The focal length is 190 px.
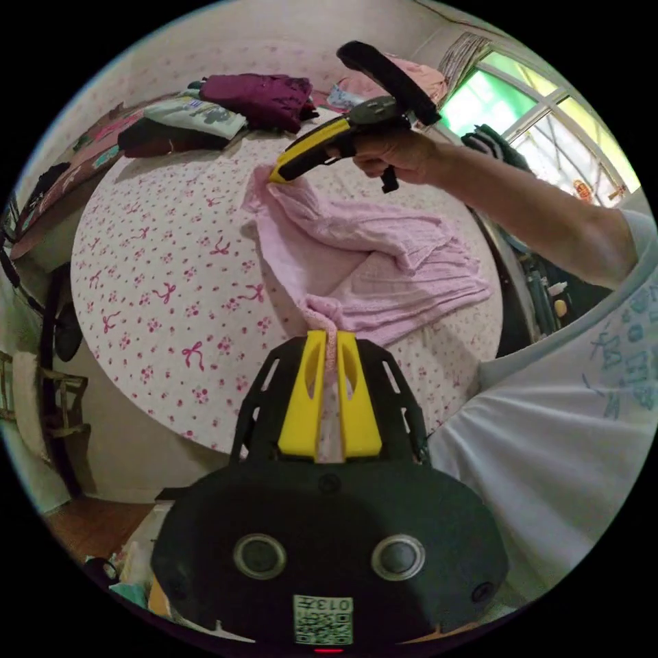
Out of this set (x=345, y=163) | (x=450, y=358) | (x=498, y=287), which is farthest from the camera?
(x=498, y=287)

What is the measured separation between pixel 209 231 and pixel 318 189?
24.3cm

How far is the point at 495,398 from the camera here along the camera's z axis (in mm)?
256

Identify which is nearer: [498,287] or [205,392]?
[205,392]

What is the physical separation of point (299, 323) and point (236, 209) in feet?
0.76

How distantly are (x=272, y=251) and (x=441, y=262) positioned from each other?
1.184ft

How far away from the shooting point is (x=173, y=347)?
0.622ft

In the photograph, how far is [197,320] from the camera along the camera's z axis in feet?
0.69

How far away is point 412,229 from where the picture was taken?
16.00 inches

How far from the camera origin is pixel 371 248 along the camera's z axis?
1.011ft

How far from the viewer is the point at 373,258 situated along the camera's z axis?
0.30 metres

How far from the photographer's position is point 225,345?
0.706 feet

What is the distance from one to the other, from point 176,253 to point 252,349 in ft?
0.62

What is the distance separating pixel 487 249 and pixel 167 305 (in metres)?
1.06

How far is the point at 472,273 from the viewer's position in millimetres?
453

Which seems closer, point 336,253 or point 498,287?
point 336,253

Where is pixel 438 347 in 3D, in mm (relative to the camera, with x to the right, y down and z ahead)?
(207, 25, 340)

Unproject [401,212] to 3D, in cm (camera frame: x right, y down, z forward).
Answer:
(17.9, -30.7, 41.3)

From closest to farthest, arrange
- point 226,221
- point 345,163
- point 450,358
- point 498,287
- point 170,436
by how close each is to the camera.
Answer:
point 170,436 → point 226,221 → point 450,358 → point 345,163 → point 498,287

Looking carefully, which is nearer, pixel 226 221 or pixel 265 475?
pixel 265 475

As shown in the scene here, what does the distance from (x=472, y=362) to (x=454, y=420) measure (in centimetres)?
16.1

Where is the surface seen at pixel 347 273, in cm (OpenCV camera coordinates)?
(2.5, -9.5, 29.7)

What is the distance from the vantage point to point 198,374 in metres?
0.20
